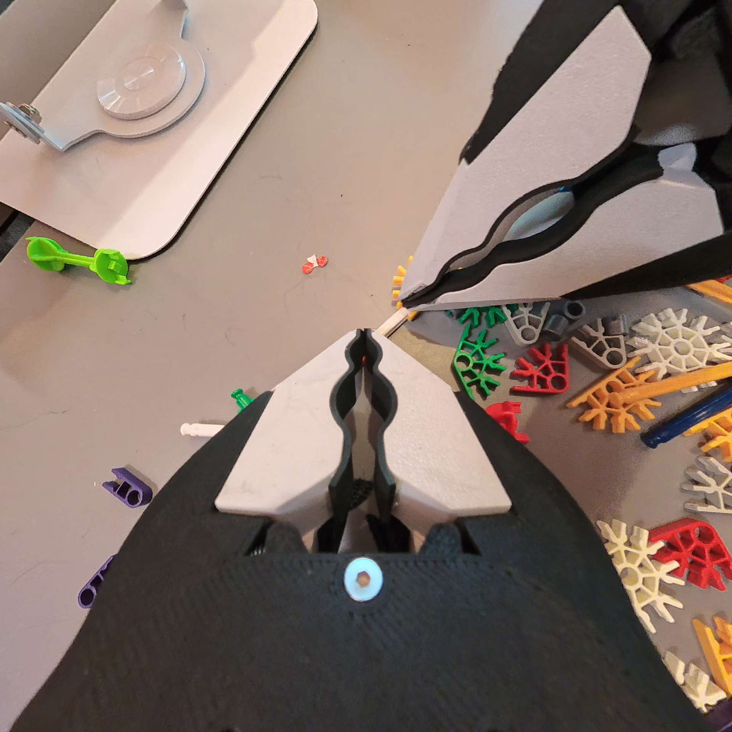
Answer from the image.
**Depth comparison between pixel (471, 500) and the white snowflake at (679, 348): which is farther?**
The white snowflake at (679, 348).

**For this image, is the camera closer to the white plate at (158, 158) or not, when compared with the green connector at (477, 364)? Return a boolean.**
False

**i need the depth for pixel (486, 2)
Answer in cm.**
20.0 cm.

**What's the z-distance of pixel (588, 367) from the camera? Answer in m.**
0.144 m.

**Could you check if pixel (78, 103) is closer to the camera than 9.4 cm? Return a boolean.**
False

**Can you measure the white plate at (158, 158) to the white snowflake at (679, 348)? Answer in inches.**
12.1 in.

